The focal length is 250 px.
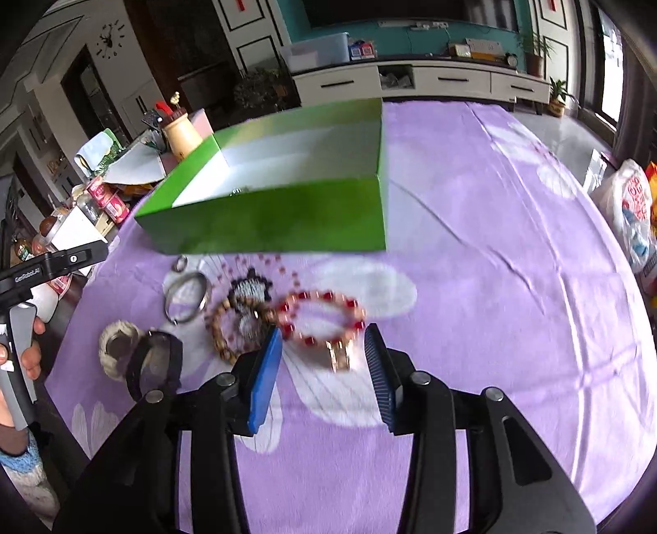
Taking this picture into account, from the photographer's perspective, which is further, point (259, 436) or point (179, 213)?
point (179, 213)

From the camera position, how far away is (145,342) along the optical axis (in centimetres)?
18.1

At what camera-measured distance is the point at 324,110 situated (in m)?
0.30

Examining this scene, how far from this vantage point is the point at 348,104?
0.930 ft

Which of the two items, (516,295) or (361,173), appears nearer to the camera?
(516,295)

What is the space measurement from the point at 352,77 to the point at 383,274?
5.862ft

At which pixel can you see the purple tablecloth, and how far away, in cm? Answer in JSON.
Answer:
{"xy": [493, 255], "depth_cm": 17.9}

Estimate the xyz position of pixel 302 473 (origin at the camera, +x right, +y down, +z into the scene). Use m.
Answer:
(-0.014, 0.128, 0.117)

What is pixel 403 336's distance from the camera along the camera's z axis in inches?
6.34

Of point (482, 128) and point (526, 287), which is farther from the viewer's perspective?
point (482, 128)

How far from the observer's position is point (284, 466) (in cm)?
12.2

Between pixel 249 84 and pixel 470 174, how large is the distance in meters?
1.99

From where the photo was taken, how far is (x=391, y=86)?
143.3 cm

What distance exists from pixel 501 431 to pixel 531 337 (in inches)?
5.05

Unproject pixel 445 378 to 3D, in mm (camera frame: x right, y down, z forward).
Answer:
(76, 70, 135)

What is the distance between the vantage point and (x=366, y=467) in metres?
0.11

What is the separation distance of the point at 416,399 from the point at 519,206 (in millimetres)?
245

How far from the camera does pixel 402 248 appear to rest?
206mm
